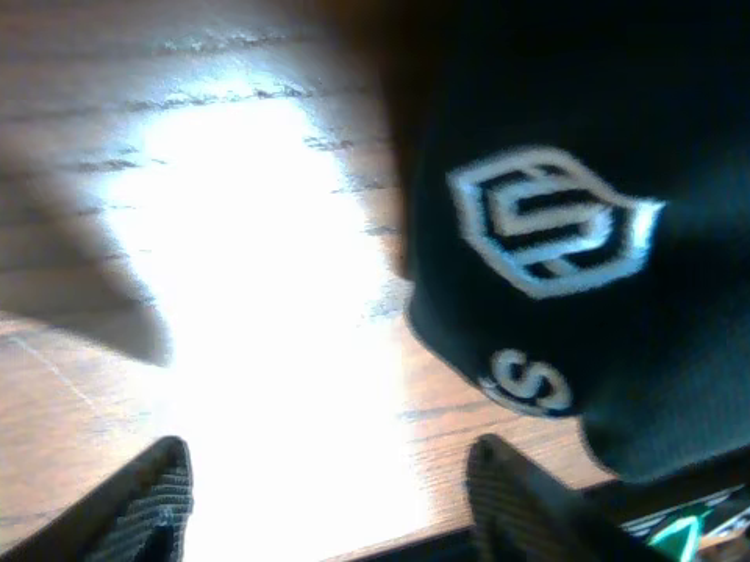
What lateral correction lines the TCP up with the black fabric at pixel (667, 88) (cm)? Use a full sentence.
To be in line with the black fabric at pixel (667, 88), the fingertips should slide 3.7 cm to the right.

As viewed from the wrist camera, by how much is the black fabric at pixel (667, 88) above or below the gripper's line (cm)? Use a full sentence.
In the wrist camera image, the vertical offset of the black fabric at pixel (667, 88) from the gripper's pointing line is 6.7 cm up.

